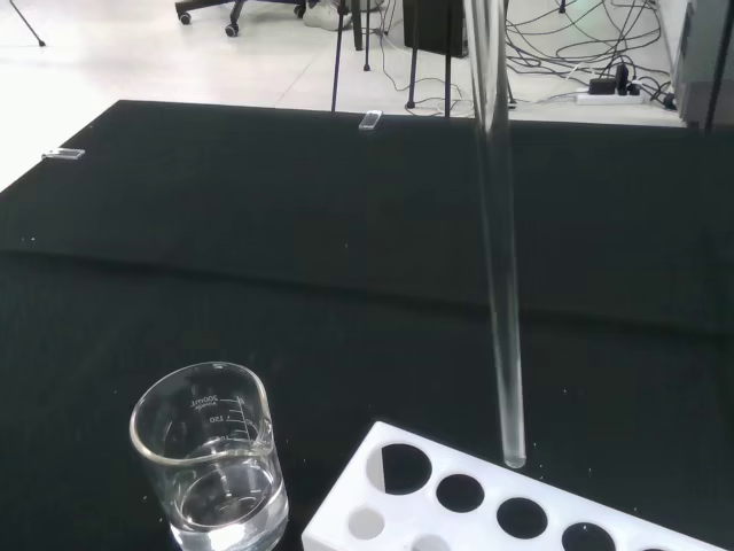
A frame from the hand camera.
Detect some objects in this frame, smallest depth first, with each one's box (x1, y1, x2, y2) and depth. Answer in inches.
1. glass beaker: [130, 362, 288, 551]; 15.9 in
2. white power strip: [576, 87, 647, 106]; 105.6 in
3. black power adapter: [615, 63, 628, 96]; 106.8 in
4. black power adapter: [588, 78, 616, 95]; 107.1 in

